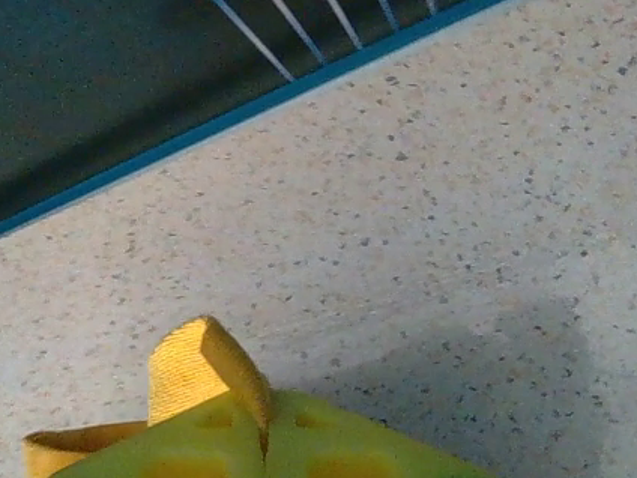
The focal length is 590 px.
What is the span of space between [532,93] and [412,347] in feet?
0.370

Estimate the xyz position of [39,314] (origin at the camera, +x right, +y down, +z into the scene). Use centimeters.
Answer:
(-15.1, 4.1, 30.8)

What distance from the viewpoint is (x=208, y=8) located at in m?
0.219

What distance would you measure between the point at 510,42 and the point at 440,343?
12.6 centimetres

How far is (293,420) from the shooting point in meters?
0.082

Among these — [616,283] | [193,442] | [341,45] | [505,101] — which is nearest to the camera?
[193,442]

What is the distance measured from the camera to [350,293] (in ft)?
0.835

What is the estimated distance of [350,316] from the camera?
0.253m

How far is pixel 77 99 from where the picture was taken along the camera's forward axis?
249mm

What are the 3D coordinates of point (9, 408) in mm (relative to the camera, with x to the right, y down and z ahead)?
(-166, 91, 306)

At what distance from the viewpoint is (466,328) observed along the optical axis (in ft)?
0.781

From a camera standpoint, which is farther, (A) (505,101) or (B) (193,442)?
(A) (505,101)

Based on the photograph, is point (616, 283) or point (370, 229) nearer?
point (616, 283)

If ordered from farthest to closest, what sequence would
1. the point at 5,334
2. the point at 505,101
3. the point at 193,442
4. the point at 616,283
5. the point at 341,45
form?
the point at 5,334
the point at 341,45
the point at 505,101
the point at 616,283
the point at 193,442

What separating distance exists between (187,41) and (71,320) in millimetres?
160

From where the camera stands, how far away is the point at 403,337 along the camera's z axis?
9.65 inches

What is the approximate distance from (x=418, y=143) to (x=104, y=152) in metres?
0.160

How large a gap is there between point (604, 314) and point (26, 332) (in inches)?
10.87

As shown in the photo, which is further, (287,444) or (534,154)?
(534,154)

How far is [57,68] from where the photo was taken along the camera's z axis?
22.5 centimetres

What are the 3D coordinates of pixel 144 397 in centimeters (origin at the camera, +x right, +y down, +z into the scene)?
(-8.3, 7.6, 27.9)

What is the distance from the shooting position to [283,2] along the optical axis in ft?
0.753

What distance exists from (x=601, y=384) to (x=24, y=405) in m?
0.270
